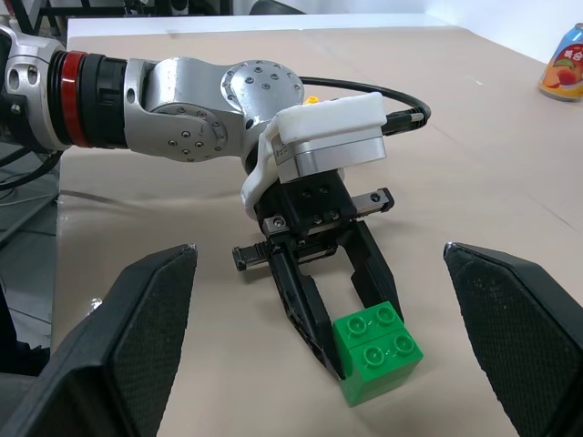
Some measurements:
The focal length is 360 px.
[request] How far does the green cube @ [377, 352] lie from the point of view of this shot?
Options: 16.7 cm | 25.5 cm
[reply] 16.7 cm
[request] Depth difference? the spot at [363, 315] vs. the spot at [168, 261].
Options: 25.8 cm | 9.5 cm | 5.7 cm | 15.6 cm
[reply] 9.5 cm
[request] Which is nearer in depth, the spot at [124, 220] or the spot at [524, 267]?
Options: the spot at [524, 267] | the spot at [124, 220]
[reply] the spot at [524, 267]
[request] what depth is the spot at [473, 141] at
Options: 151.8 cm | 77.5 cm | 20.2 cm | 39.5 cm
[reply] 39.5 cm
